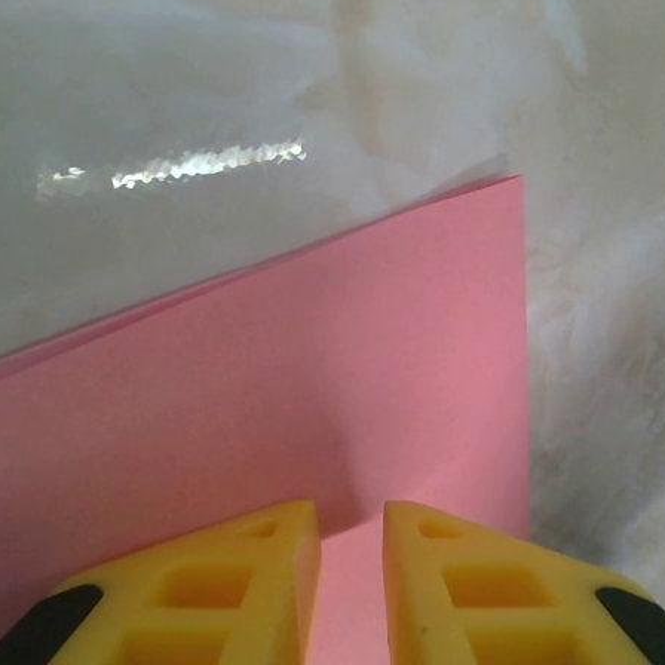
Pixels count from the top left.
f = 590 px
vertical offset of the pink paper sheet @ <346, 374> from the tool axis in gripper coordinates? up 2.5 centimeters
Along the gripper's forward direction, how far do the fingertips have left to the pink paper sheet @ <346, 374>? 0.7 centimeters
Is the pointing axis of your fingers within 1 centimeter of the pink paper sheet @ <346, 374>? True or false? false
